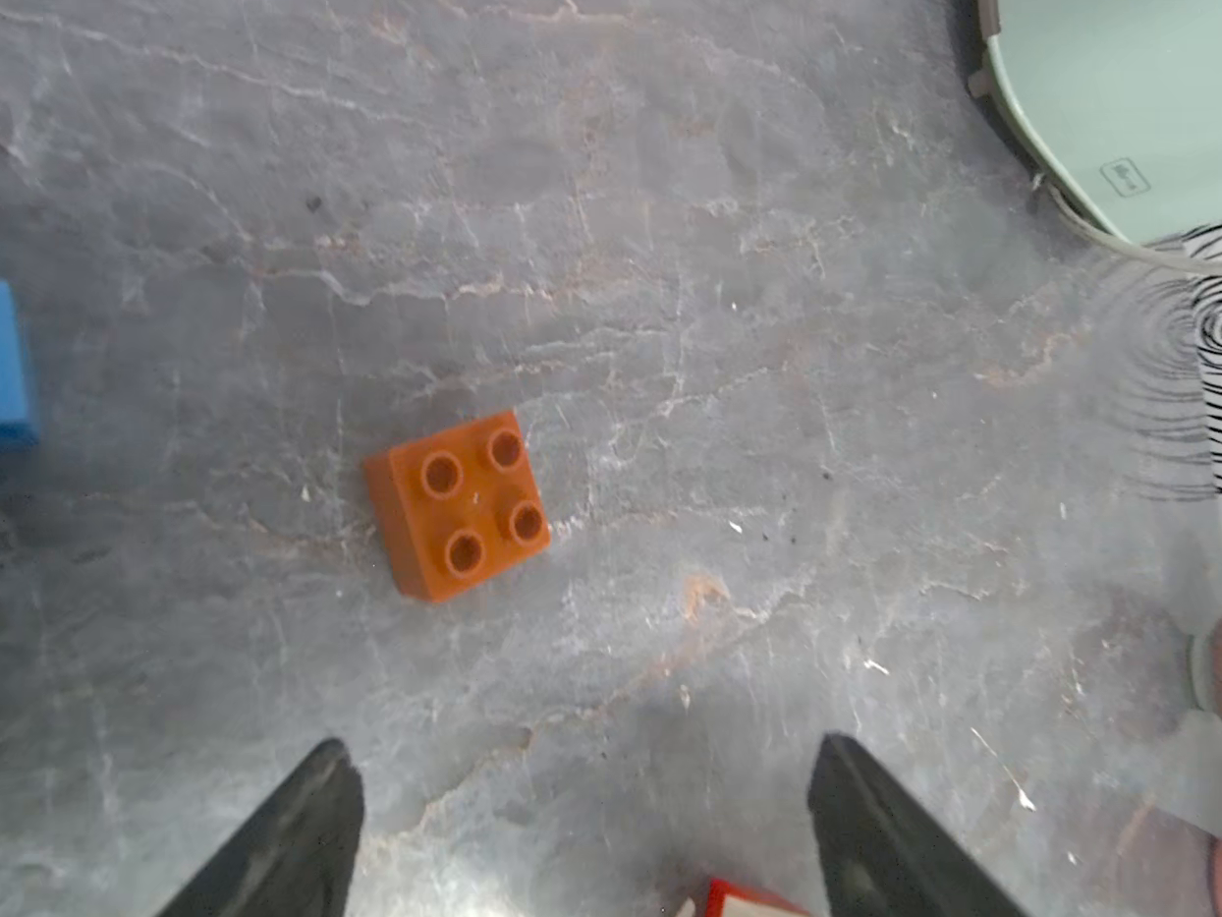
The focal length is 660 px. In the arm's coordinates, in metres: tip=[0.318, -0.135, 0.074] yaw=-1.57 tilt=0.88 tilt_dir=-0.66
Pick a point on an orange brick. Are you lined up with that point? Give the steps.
Orange brick: at (457, 502)
Going straight down, the gripper lands at: (402, 675)
Gap right in the picture ≈ 0.003 m
Gap up in the picture ≈ 0.036 m
Picture right, in the arm's axes = (cos(yaw), sin(yaw)) = (cos(-1.57), sin(-1.57)) = (0.001, -1.000)
Picture up, in the arm's axes = (-sin(yaw), cos(yaw)) = (1.000, 0.001)
Move = gap right × picture right + gap up × picture up = 0.003 × (0.001, -1.000) + 0.036 × (1.000, 0.001) = (0.036, -0.003) m
New position = tip + move = (0.318, -0.135) + (0.036, -0.003) = (0.354, -0.138) m
Length of the move = √(0.036² + (-0.003)²) = 0.036 m
Lined up (within 0.02 m)? 0.036 ≥ 0.02, so no
